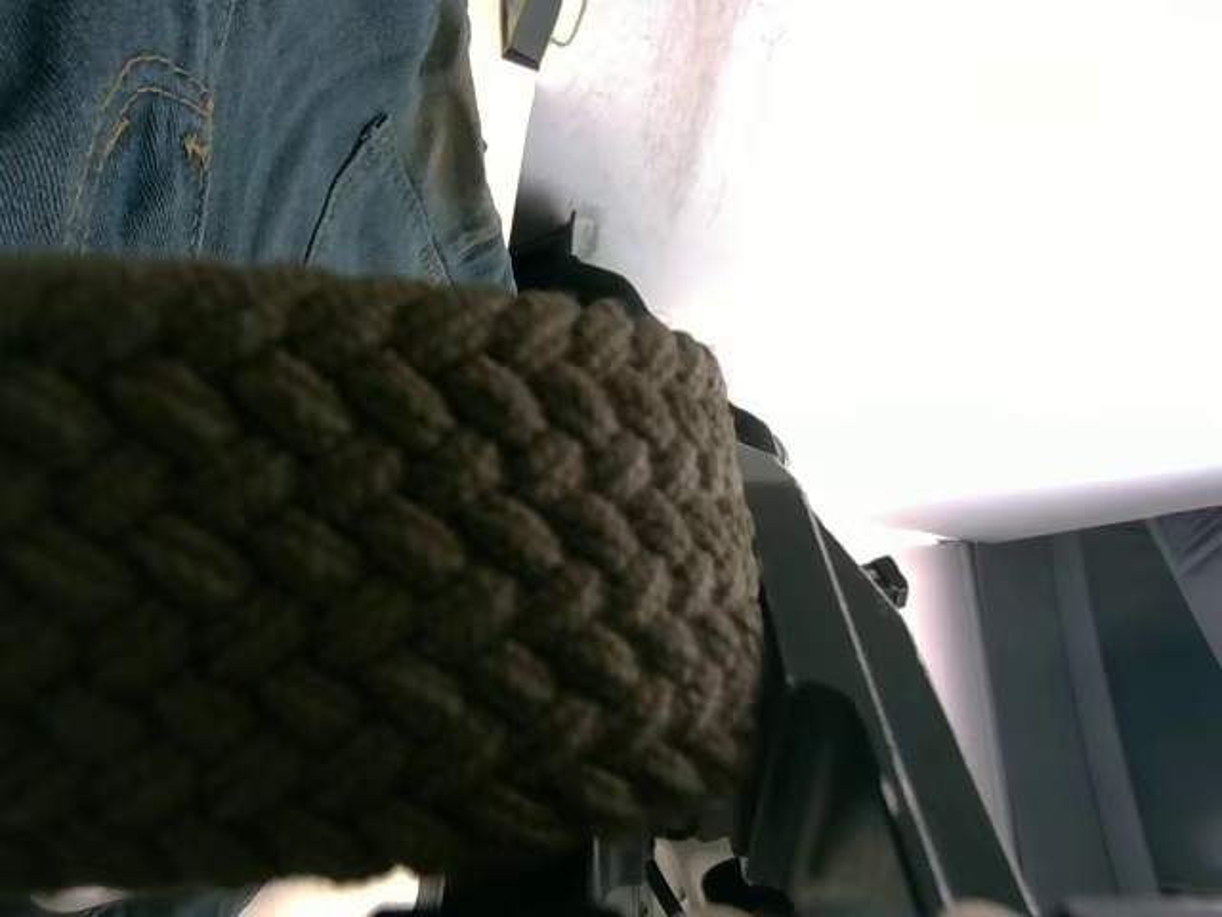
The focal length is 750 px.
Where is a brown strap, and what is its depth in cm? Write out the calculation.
Position in the image: (379, 568)
Edges: (379, 279), (379, 870)
Size in pixels = 870 - 279 = 591 px
Real size ≈ 4.5 cm
Distance from the camera = focal length × real size / size in pixels = 750 × 4.5 / 591 = 5.7 cm
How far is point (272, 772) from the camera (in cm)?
5.2
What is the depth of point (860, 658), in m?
0.063
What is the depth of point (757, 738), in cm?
6.3
